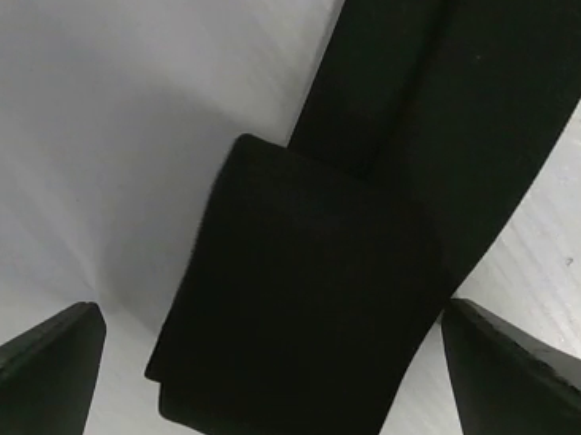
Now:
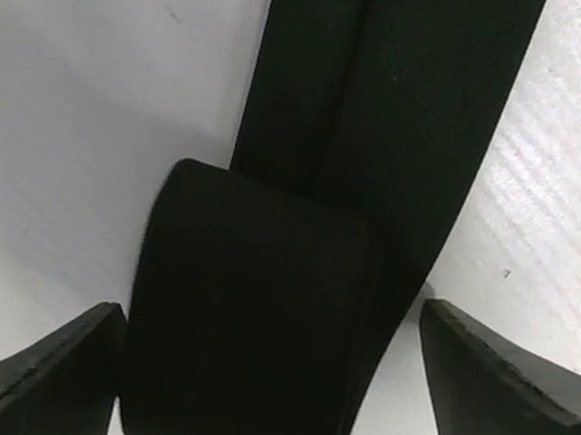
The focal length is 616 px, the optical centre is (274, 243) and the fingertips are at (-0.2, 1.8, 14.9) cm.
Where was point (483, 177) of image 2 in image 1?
[547, 168]
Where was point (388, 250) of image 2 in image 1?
[444, 238]
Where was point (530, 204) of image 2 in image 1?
out of view
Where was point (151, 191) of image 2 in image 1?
[212, 165]
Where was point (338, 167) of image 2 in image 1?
[406, 150]
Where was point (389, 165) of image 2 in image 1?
[458, 151]
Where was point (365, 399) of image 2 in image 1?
[397, 394]
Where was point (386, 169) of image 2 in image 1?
[454, 154]
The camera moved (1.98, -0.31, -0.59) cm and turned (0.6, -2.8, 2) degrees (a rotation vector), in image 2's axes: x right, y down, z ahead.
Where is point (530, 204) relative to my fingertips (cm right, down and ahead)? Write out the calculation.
Match in image 1: out of view, so can't triangulate
Depth by eye ~ 13.5 cm
Right of the camera = (x - centre x) * depth / focal length = (530 - 274) * 13.5 / 616 = 5.6 cm
Down from the camera = (y - centre y) * depth / focal length = (204 - 243) * 13.5 / 616 = -0.9 cm
Offset = (right, down, depth) - fingertips = (5.6, -0.9, 13.5) - (-0.2, 1.8, 14.9) = (5.8, -2.7, -1.4) cm
Between the fingers? no
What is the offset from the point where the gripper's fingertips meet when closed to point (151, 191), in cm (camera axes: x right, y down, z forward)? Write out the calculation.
Match in image 1: (212, 165)
Lens distortion: small
With the camera's turn undone = (212, 165) rotated by (-0.6, 2.8, -2) degrees = (240, 174)
Parallax in x = 240 - 151 = 89 px
Pixels from centre = 240 - 274 = -34 px
Depth = (focal length * move right - pixels from centre * move ahead) / parallax = (616 * 1.98 - (-34) * (-0.59)) / 89 = (1219.68 - 20.06) / 89 = 1199.62 / 89 = 13.5 cm
Right of the camera = (x - centre x) * depth / focal length = (151 - 274) * 13.5 / 616 = -2.7 cm
Down from the camera = (y - centre y) * depth / focal length = (191 - 243) * 13.5 / 616 = -1.1 cm
Offset = (right, down, depth) - fingertips = (-2.7, -1.1, 13.5) - (-0.2, 1.8, 14.9) = (-2.5, -2.9, -1.4) cm
Between the fingers? no
